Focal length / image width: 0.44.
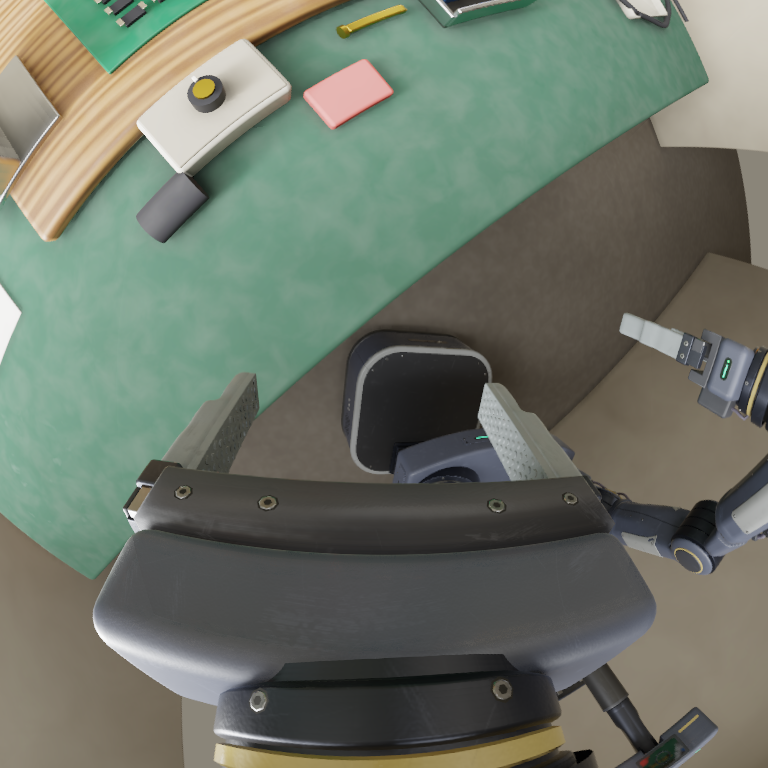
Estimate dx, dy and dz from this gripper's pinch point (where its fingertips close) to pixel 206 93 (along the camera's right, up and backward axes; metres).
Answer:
(-0.159, 0.276, -0.040)

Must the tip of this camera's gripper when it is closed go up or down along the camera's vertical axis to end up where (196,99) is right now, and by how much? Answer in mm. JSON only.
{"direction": "up", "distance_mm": 275}

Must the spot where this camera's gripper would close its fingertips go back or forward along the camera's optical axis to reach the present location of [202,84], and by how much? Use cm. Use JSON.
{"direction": "forward", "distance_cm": 3.4}

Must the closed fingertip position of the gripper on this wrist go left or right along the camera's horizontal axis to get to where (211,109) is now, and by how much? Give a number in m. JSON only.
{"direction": "left", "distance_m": 0.164}

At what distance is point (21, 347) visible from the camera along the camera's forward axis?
0.286 metres

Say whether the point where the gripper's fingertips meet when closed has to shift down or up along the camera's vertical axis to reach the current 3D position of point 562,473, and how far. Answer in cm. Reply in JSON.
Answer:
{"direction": "down", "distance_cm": 2.4}

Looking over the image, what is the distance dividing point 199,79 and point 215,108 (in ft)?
0.126

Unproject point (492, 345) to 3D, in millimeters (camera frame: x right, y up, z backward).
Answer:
(459, 163, -1386)

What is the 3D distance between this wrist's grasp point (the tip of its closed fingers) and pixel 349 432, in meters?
0.982

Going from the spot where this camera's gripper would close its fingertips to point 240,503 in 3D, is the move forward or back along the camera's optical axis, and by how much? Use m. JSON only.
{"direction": "back", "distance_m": 0.098}

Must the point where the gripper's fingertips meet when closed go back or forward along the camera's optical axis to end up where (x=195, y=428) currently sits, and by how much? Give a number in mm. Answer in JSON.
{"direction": "back", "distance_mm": 55}

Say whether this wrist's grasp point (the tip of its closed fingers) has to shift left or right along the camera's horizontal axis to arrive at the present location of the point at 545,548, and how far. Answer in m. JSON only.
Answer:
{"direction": "right", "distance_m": 0.039}

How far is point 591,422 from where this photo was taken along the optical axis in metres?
1.572

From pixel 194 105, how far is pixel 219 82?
33 mm

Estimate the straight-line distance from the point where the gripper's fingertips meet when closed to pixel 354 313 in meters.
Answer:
0.273

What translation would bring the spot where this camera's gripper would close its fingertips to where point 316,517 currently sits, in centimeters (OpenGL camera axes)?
(-0.8, -2.2, 9.9)

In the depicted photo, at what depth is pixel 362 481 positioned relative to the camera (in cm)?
150.1

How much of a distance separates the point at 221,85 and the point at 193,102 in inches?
1.22

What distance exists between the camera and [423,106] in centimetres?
32.3

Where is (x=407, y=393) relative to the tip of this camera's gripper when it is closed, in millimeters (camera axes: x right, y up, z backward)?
(80, -24, -906)
